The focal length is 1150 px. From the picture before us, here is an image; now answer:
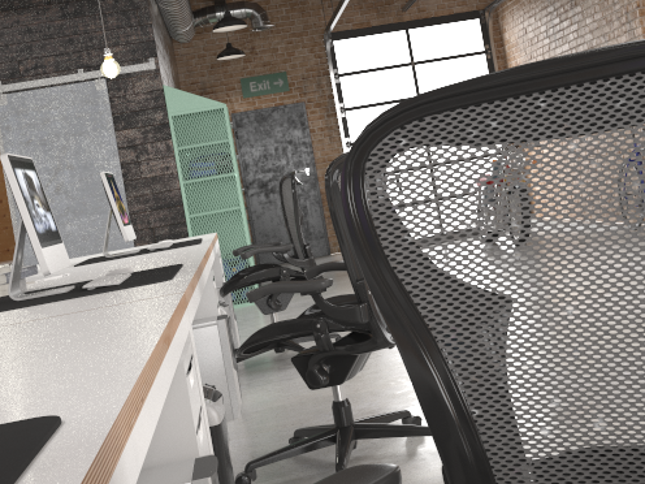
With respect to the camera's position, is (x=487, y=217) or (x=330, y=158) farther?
(x=330, y=158)

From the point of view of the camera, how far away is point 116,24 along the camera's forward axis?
10416 mm

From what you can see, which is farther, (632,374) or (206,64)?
(206,64)

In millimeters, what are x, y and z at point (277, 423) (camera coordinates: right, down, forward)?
(-188, 777, 5083)

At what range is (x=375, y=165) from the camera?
134 centimetres

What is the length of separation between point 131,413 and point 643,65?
78 cm

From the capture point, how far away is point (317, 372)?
3966mm

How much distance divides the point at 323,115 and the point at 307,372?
466 inches

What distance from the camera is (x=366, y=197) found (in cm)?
134

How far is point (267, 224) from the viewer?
15.6 metres

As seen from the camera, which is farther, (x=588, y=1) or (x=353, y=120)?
(x=353, y=120)

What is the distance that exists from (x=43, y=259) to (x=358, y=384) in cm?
219

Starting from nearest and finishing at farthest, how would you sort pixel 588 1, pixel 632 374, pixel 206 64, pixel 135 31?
pixel 632 374, pixel 135 31, pixel 588 1, pixel 206 64

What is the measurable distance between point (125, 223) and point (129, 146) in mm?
3851

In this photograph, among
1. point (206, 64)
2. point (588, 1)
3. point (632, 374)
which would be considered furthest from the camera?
point (206, 64)

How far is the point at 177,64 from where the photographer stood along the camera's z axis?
15.5m

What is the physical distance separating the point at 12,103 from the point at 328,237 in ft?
20.1

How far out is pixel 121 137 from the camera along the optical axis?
10462 mm

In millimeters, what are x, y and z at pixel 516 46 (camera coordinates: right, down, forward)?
(2573, -2592, 14992)

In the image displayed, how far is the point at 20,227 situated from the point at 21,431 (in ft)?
9.02

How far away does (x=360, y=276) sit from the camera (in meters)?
3.89

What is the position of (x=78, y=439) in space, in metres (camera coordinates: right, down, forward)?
(-0.26, 0.21, 1.27)

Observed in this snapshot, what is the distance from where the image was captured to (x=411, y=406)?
4.89 metres
